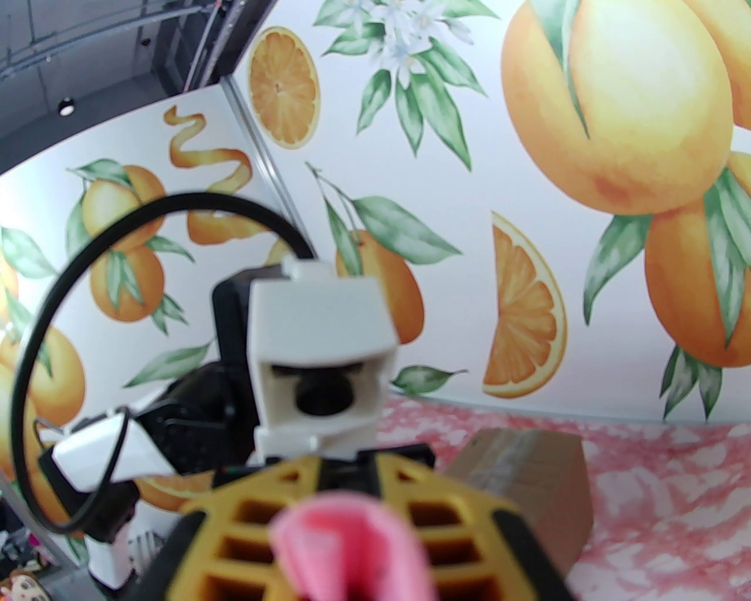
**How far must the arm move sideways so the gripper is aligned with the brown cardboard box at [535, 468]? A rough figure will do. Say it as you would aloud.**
right: one hundred sixty-one millimetres

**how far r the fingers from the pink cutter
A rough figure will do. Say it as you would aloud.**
forty millimetres

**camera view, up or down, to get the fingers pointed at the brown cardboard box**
down

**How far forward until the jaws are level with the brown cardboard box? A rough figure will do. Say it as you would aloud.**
one hundred twenty-two millimetres

